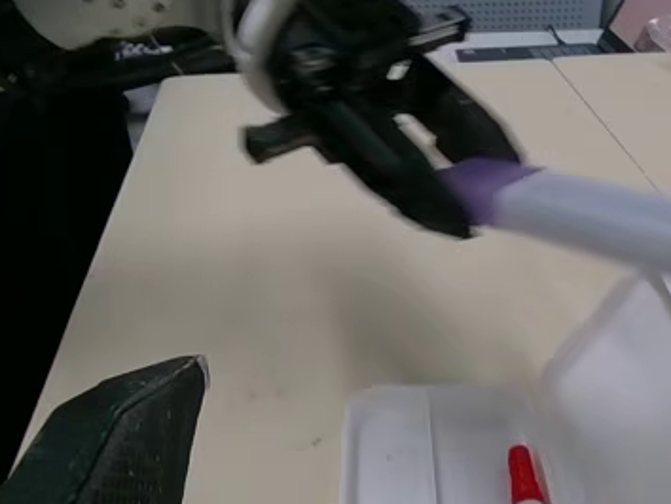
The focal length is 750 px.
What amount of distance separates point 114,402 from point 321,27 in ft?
0.673

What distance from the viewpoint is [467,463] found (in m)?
0.322

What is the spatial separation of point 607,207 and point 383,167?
72 mm

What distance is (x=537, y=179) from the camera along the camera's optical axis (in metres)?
0.228

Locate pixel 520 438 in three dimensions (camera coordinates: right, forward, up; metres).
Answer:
(0.084, 0.331, -0.085)

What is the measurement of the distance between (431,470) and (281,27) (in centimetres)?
19.1

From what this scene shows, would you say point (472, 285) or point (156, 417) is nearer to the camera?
point (156, 417)

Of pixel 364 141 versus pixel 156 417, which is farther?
pixel 364 141

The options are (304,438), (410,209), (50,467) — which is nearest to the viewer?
(50,467)

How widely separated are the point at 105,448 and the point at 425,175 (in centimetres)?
18.0

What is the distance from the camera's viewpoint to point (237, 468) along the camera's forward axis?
1.081 ft

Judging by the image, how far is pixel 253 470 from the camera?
0.328 metres

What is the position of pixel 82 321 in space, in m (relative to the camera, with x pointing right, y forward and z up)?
(-0.143, 0.432, -0.040)

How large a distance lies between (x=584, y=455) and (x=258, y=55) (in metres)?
0.203

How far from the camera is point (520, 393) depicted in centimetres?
35.7

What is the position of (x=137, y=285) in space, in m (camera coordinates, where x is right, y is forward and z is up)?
(-0.118, 0.458, -0.020)

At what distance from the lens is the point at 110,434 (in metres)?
0.073

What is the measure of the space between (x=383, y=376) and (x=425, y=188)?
0.161m

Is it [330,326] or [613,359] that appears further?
[330,326]

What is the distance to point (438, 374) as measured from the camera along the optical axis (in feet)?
1.226

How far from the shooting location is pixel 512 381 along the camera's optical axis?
1.196 ft

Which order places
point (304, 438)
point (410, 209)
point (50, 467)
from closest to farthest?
1. point (50, 467)
2. point (410, 209)
3. point (304, 438)

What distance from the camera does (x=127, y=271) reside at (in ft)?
1.544
